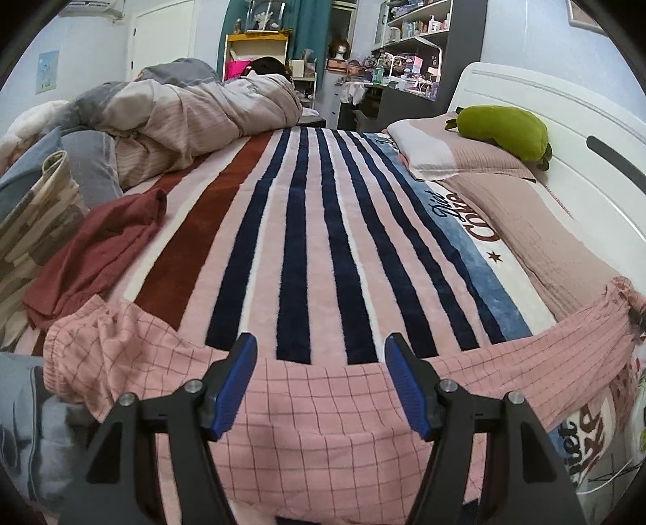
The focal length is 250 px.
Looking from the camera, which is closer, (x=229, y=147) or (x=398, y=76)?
(x=229, y=147)

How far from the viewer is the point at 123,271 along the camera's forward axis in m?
0.255

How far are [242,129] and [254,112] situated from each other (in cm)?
7.3

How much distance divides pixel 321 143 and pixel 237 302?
76.3 cm

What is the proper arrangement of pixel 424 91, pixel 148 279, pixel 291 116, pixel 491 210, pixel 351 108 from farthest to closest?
pixel 351 108
pixel 424 91
pixel 291 116
pixel 491 210
pixel 148 279

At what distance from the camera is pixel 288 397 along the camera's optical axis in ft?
0.563

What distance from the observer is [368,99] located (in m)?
1.352

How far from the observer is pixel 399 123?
988 mm

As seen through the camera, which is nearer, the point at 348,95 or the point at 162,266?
the point at 162,266

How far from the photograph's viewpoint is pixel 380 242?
1.265ft

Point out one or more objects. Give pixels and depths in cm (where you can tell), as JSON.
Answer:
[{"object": "dark red garment", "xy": [97, 250]}, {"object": "bunched duvet", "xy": [194, 109], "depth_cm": 46.4}, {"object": "striped blanket", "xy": [307, 226], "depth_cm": 39.3}, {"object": "pink checked pants", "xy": [323, 408]}, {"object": "green plush", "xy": [505, 129], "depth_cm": 54.4}, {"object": "elastic waistband", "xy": [53, 361]}]

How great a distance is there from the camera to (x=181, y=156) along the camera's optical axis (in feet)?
1.574

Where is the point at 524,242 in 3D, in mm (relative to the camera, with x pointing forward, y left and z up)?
(391, -430, 64)

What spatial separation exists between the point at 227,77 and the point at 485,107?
2354 millimetres

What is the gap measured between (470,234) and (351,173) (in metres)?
0.341

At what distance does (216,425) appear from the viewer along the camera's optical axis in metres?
0.061

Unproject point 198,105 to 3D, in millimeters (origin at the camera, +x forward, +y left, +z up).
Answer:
(475, 317, 432)

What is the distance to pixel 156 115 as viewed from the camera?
0.384m
